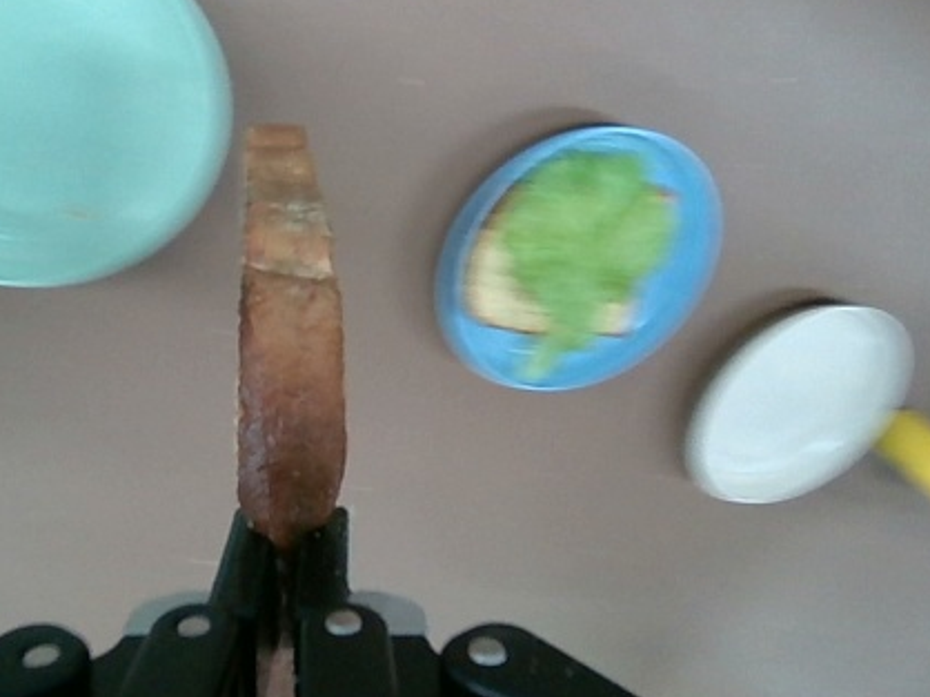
Input: Not the length, the width: how wide is the slice (millimeters)? No need to be exact. Say it as you would aloud.
Output: seventeen millimetres
Input: What's the depth to the slice (millimeters)? No need to be exact. Say it as you would aloud.
Output: one hundred thirty-eight millimetres
